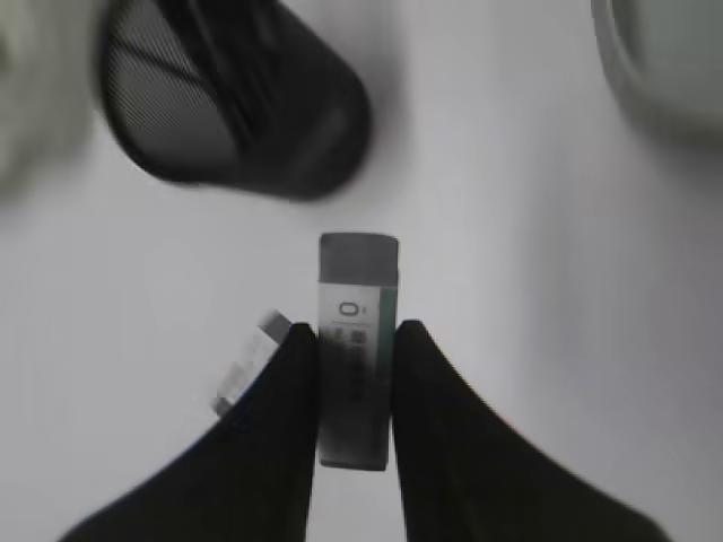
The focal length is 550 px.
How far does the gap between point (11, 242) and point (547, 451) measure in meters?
0.349

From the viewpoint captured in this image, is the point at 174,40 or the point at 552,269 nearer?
the point at 174,40

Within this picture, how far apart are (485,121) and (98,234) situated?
24.0 centimetres

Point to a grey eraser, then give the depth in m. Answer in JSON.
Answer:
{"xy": [358, 283], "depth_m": 0.105}

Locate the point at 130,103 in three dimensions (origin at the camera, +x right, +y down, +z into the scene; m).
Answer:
(-0.092, -0.058, 0.221)

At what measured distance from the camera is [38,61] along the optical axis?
0.347 meters

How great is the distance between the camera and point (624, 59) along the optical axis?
0.820 ft

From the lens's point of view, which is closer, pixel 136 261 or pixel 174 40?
pixel 174 40

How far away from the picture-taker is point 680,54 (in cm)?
24.4

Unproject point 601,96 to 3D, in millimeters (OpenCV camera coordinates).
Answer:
(108, -70, 254)

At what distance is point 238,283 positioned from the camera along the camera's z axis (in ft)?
1.038

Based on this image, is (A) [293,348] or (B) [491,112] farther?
(B) [491,112]

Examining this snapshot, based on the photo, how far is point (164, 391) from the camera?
1.097 ft

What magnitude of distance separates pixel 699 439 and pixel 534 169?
142 mm

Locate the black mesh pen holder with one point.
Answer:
(238, 102)

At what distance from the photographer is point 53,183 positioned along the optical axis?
0.352 meters

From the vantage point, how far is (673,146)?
247mm

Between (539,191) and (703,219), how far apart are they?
70 mm

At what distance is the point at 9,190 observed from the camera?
1.194ft
